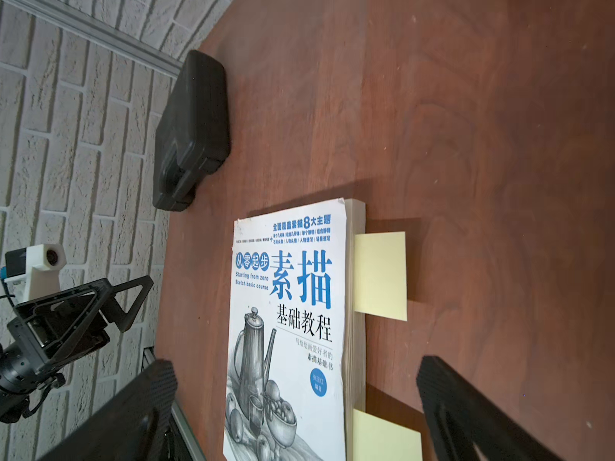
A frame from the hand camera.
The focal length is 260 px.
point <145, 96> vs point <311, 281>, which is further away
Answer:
point <145, 96>
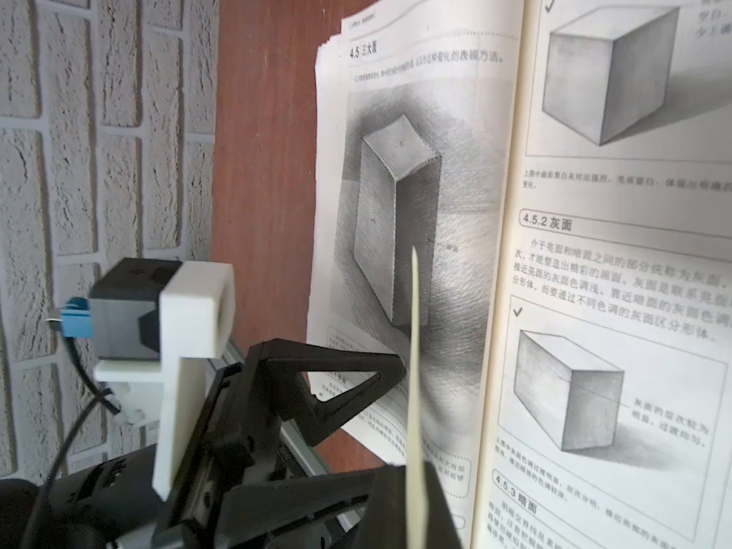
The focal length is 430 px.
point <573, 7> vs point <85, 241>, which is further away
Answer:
point <85, 241>
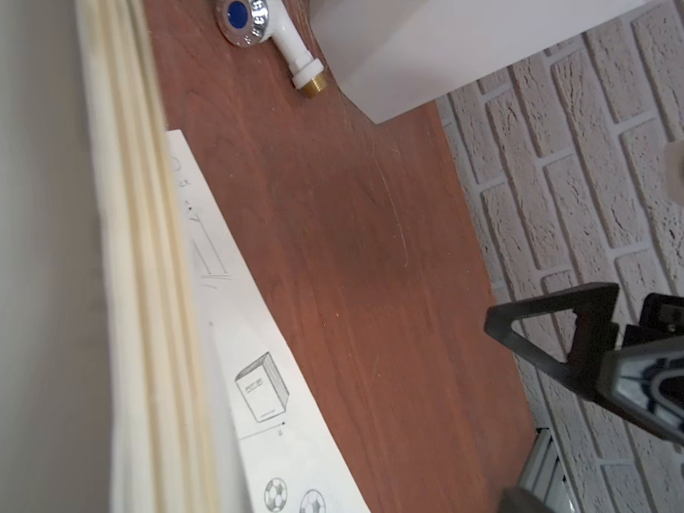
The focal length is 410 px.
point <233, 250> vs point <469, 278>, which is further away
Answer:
point <469, 278>
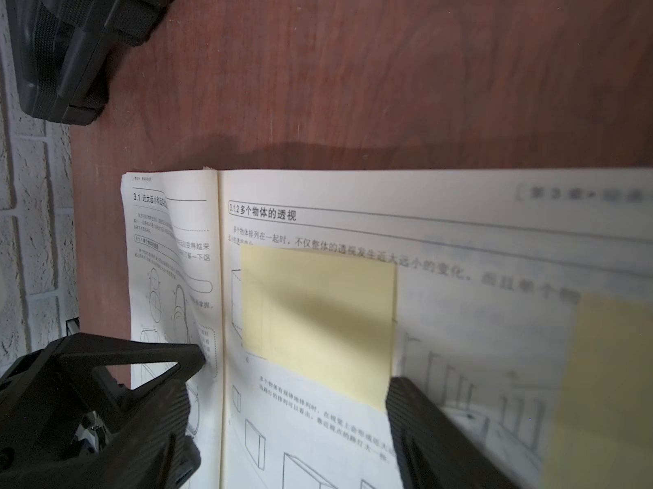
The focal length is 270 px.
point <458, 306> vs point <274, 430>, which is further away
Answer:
point <274, 430>
